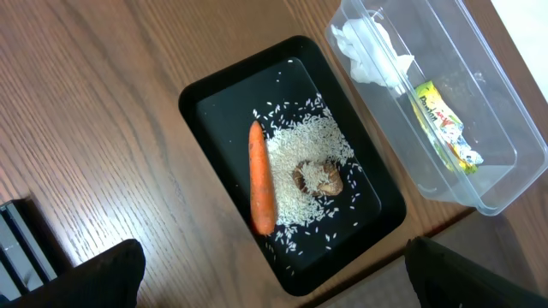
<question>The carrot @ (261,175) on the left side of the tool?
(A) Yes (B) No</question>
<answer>A</answer>
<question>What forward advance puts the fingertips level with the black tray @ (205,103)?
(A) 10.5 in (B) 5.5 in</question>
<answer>A</answer>
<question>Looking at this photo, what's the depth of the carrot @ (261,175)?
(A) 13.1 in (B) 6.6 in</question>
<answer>A</answer>
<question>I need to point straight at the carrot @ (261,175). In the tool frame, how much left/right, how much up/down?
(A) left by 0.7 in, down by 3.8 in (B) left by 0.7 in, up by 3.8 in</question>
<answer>A</answer>
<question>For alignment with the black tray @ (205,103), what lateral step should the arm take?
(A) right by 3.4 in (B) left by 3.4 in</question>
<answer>B</answer>
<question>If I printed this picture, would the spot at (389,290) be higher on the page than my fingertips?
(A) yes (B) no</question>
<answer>B</answer>
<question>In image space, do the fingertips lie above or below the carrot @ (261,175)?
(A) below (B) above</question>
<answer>A</answer>
